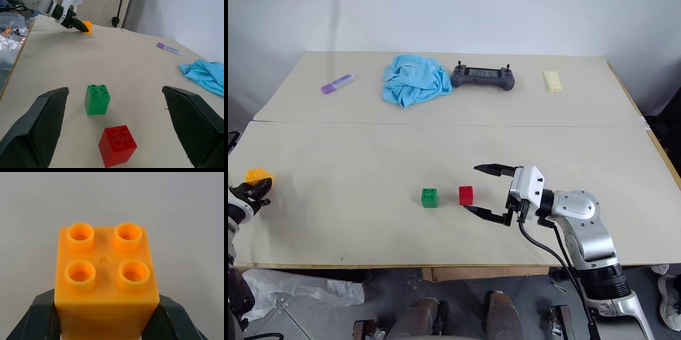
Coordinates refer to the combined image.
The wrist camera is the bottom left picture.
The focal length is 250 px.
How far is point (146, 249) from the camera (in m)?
0.084
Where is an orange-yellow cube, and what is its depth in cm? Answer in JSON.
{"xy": [105, 282], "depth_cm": 7.9}
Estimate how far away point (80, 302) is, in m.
0.075
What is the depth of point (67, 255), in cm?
8.5
